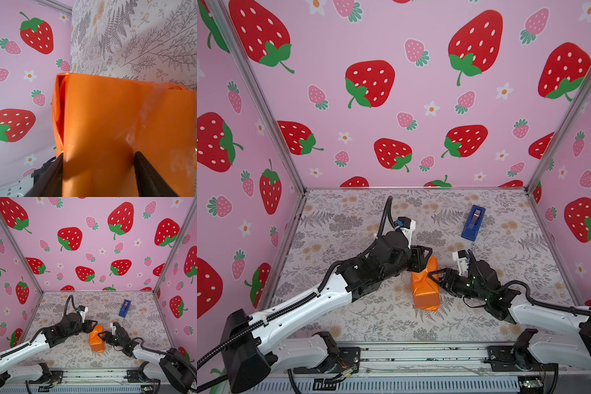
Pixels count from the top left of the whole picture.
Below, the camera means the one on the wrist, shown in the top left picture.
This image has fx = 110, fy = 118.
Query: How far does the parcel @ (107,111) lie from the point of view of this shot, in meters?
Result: Close to 0.082 m.
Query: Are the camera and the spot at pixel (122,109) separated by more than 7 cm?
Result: Yes
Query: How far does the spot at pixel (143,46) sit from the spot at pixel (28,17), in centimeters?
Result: That's roughly 72.0 cm.
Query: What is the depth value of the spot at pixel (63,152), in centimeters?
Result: Its depth is about 9.1 cm.
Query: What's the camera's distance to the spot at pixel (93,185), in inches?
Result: About 3.2 in.
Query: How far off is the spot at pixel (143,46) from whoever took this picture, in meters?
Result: Around 0.184 m.
